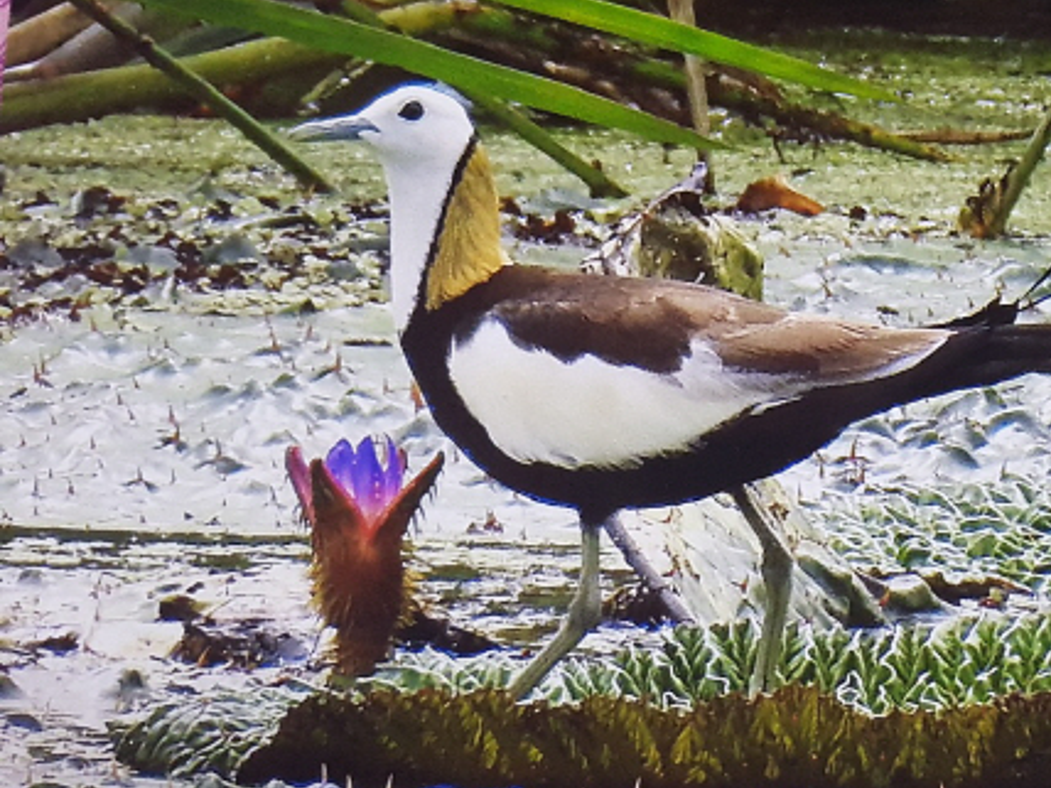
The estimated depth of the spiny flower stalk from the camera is 1.16 m.
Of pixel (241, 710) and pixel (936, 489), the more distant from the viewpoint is pixel (936, 489).
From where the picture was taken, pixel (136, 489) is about 1.30 m away.
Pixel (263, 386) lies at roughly 1.40 m from the camera.
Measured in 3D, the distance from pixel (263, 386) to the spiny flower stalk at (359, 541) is 0.26 m.
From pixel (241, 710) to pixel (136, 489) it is 0.22 m.
